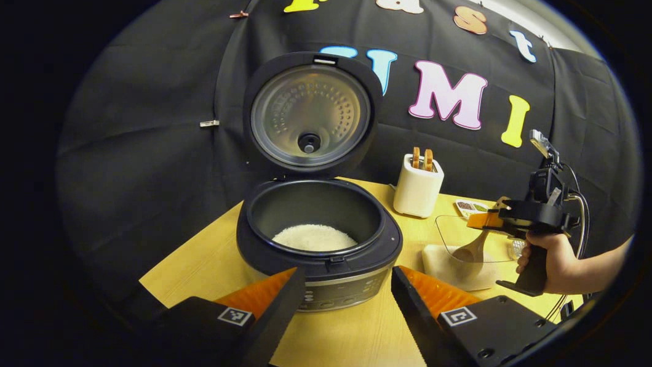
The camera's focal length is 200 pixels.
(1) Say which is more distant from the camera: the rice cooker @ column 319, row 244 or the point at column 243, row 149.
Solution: The point at column 243, row 149.
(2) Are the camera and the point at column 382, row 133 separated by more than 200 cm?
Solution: No.
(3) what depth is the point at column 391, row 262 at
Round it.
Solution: 21 cm.
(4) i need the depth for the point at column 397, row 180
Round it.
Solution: 83 cm.
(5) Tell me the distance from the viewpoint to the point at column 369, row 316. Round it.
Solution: 24 cm.
